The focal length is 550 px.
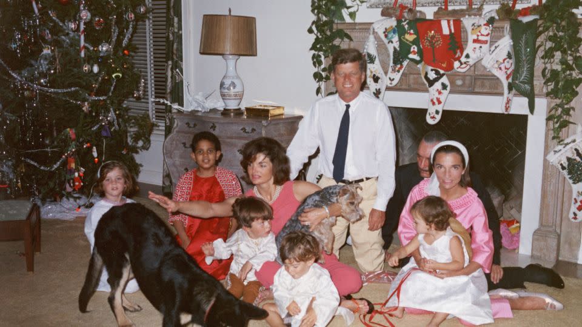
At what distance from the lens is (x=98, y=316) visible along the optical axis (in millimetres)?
3309

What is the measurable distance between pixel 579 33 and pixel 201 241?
307 centimetres

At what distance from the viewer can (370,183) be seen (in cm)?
384

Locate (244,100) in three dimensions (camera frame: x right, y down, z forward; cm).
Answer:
(-48, -66, 575)

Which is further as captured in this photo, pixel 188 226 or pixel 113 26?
pixel 113 26

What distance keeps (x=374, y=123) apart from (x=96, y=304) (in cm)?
215

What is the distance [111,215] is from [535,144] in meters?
3.18

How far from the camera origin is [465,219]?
3271 mm

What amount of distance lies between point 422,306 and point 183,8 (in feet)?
14.0

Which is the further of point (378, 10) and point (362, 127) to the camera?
point (378, 10)

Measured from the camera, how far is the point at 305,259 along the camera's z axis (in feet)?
9.27

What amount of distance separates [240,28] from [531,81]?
2492mm

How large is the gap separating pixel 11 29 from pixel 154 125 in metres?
1.96

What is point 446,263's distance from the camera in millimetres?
3057

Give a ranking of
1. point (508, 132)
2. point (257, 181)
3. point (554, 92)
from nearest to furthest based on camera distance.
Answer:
point (257, 181) < point (554, 92) < point (508, 132)

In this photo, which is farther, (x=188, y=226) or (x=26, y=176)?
(x=26, y=176)

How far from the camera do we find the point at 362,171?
150 inches

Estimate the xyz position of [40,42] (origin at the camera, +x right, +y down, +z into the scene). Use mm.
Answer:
(-2385, -1159, 5273)

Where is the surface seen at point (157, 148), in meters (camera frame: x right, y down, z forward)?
(-1.62, -0.18, 6.74)

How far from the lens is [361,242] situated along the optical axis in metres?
3.92

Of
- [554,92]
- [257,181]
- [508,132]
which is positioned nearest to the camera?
[257,181]

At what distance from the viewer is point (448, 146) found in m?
3.30

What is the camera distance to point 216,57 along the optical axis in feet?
19.2
